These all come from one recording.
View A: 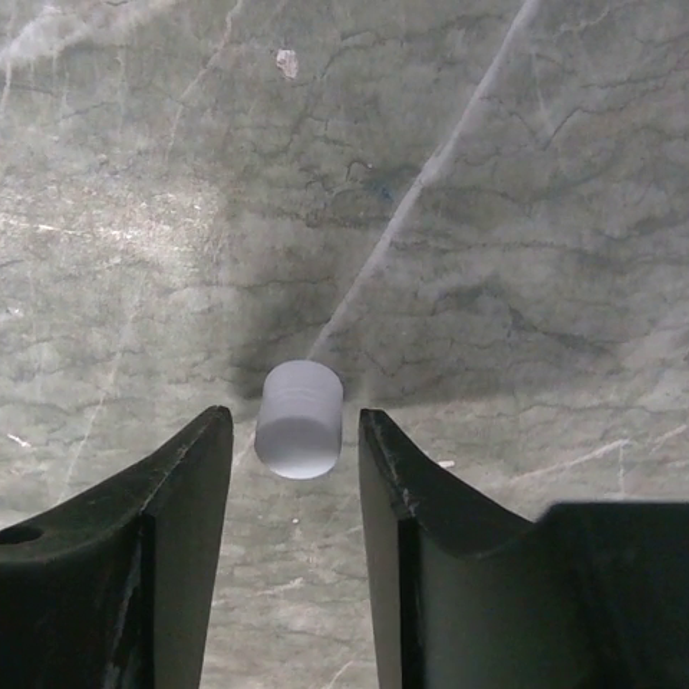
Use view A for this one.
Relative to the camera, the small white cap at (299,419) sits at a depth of 14.0 cm.
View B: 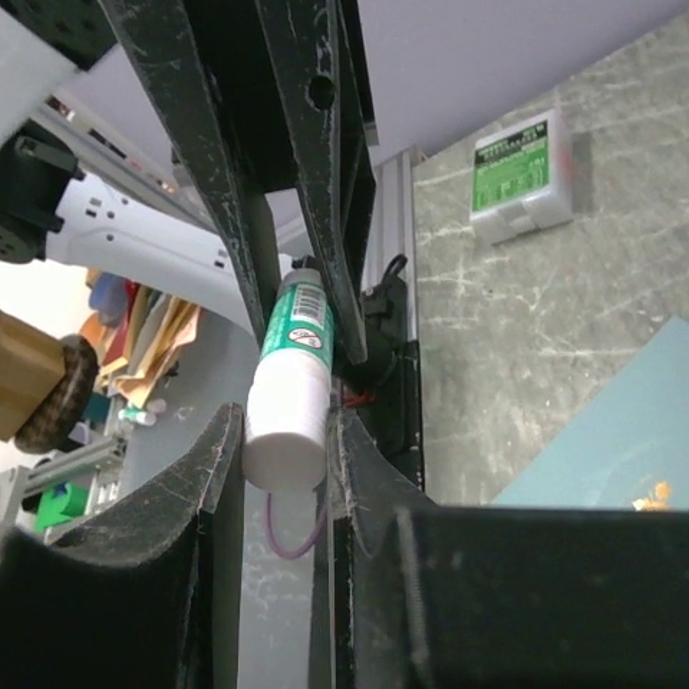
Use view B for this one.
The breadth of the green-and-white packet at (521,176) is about 9.2 cm.
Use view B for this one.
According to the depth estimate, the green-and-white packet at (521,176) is 56.6 cm from the camera.
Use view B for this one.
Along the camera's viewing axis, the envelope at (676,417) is 42.4 cm out.
